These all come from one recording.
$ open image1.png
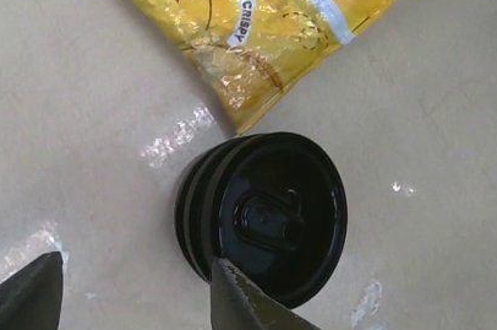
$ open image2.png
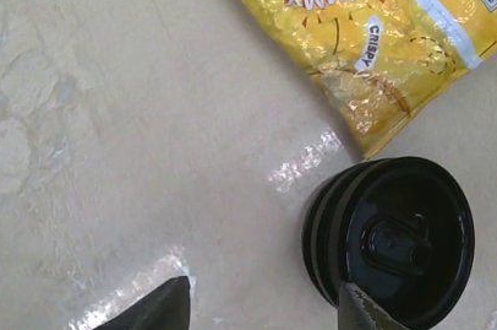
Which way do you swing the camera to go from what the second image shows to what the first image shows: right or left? right
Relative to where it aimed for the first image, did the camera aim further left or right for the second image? left
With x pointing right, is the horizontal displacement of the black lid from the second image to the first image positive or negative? negative
